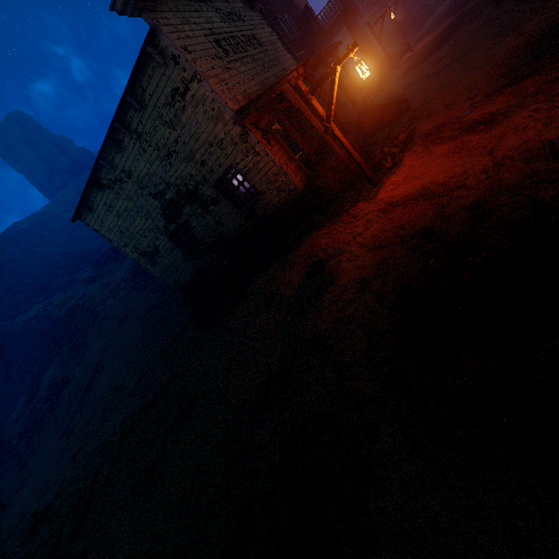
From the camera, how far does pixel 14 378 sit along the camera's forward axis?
28.8m

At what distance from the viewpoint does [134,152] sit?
10.7m

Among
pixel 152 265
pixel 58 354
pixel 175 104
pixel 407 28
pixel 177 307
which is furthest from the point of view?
pixel 58 354

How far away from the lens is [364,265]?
224 inches

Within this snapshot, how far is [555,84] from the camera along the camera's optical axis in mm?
5168

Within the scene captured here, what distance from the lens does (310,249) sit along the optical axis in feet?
27.8

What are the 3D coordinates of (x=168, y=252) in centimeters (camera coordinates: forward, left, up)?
(1405, 560, 134)

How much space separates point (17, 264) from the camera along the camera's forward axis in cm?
4228

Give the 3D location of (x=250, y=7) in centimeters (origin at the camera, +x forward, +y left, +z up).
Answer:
(1396, 146, 1359)

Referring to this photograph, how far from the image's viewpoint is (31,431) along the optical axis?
22.4 metres

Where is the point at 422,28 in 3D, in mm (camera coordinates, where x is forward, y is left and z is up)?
(23578, -12047, 21183)

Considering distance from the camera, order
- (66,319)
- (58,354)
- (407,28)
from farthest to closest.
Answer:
(66,319), (58,354), (407,28)

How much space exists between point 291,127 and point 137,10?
19.0 feet

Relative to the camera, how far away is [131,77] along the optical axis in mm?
8641

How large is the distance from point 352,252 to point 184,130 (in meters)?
7.38

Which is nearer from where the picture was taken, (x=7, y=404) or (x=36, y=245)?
(x=7, y=404)

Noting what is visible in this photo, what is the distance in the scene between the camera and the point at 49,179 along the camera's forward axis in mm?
77938

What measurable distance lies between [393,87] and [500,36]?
7.25 m

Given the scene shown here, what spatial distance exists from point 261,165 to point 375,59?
18675mm

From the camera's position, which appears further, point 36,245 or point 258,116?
point 36,245

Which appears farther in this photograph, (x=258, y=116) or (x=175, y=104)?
(x=258, y=116)

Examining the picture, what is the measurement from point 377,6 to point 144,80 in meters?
29.4

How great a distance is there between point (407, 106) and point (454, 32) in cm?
750
